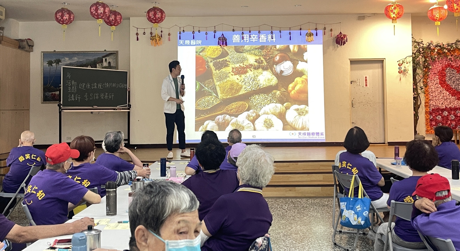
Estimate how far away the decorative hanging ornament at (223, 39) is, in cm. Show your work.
Edge pixels: (222, 33), (222, 46)
Actual size ≈ 27.9 cm
Size in the image = 46 - 33 = 13 px
Focal length ≈ 380 px
Distance = focal length × actual size / size in the image = 380 × 27.9 / 13 = 815.5 cm
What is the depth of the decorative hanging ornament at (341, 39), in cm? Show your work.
Edge pixels: (340, 31), (340, 45)
Actual size ≈ 30.4 cm
Size in the image = 45 - 31 = 14 px
Distance = focal length × actual size / size in the image = 380 × 30.4 / 14 = 825.1 cm
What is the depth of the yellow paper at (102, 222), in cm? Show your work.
Edge pixels: (94, 220), (110, 219)
Actual size ≈ 9.1 cm
Size in the image = √((110 - 94)² + (220 - 219)²) = 16 px
Distance = focal length × actual size / size in the image = 380 × 9.1 / 16 = 216.1 cm
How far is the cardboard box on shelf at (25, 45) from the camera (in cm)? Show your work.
Edge pixels: (16, 39), (32, 51)
Actual size ≈ 45.2 cm
Size in the image = √((32 - 16)² + (51 - 39)²) = 20 px
Distance = focal length × actual size / size in the image = 380 × 45.2 / 20 = 858.8 cm
